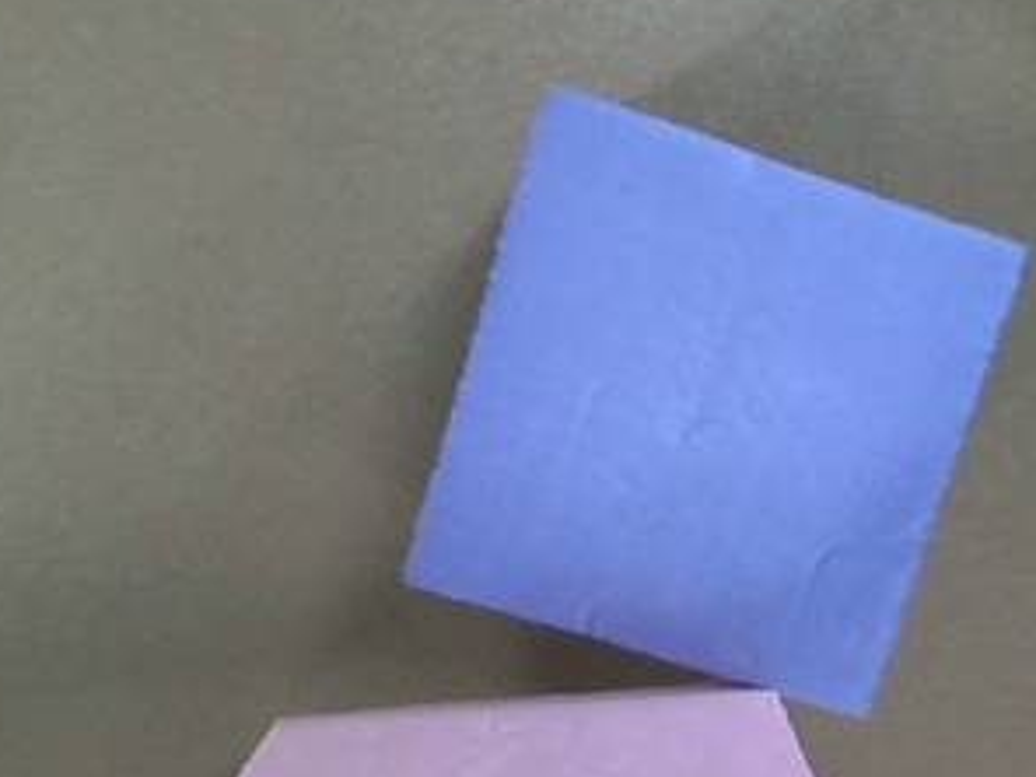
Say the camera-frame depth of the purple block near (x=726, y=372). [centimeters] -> About 15 cm.
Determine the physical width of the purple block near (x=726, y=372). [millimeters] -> I'd estimate 57 mm.
